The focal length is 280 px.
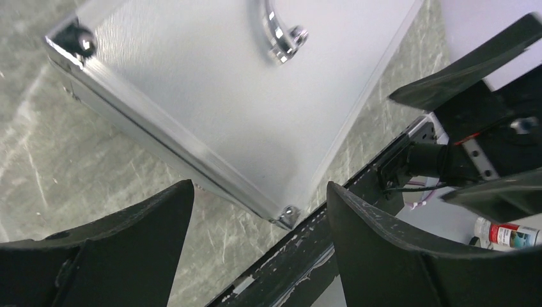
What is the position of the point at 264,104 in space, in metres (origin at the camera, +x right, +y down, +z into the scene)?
(-0.003, -0.029, 0.158)

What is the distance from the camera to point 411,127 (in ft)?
1.781

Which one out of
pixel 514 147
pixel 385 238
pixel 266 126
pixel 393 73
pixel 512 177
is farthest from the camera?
pixel 393 73

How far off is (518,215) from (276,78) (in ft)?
0.692

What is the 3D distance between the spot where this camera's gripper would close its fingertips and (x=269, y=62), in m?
0.071

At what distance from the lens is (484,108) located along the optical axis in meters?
0.240

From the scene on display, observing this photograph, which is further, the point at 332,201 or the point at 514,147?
the point at 514,147

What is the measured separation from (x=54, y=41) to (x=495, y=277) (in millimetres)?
145

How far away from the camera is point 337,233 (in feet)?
0.404

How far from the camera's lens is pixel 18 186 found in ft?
0.724

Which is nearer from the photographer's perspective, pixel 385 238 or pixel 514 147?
pixel 385 238

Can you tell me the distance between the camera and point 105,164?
0.254 m

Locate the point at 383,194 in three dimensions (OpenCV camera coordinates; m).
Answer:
(0.202, 0.070, 0.491)

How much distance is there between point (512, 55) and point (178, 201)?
272 millimetres

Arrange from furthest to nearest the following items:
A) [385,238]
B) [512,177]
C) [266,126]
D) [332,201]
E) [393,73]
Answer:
[393,73], [512,177], [266,126], [332,201], [385,238]

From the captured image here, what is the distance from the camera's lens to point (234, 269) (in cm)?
34.0

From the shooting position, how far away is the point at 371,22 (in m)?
0.205

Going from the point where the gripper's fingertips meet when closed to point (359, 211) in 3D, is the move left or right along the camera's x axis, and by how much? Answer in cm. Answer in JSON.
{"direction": "right", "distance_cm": 3.8}

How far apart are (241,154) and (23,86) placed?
200mm

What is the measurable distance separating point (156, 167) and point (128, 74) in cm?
17.7

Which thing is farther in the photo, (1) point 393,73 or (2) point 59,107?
(1) point 393,73

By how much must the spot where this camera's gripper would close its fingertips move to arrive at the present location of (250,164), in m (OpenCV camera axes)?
(-0.005, -0.013, 0.006)

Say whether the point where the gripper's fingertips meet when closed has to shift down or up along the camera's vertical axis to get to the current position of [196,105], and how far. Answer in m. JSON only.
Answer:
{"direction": "up", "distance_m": 0.042}

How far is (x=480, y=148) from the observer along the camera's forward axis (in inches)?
9.66

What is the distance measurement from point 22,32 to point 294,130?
0.754 ft

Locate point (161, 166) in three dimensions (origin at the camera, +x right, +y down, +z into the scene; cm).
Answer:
(-11.1, 1.2, 28.1)

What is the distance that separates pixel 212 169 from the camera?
14.4cm
